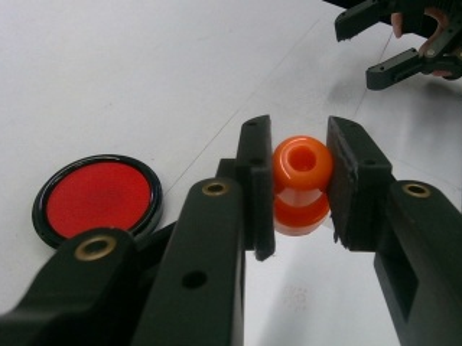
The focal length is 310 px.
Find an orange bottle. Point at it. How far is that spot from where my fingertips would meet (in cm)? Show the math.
Where the fingertips would meet: pixel (291, 159), depth ≈ 10.8 cm
Orange bottle: pixel (301, 154), depth ≈ 10.4 cm
Ahead = object depth - fingertip depth = 10.4 - 10.8 = -0.4 cm
Right of the fingertips ≈ 0.3 cm
Down from the fingertips ≈ -0.1 cm
Straight-line distance = sqrt(ahead^2 + right^2 + down^2) = sqrt((-0.4)^2 + 0.3^2 + (-0.1)^2) = 0.5 cm
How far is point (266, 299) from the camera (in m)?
0.178
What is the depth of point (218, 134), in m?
0.249
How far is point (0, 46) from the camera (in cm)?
26.4
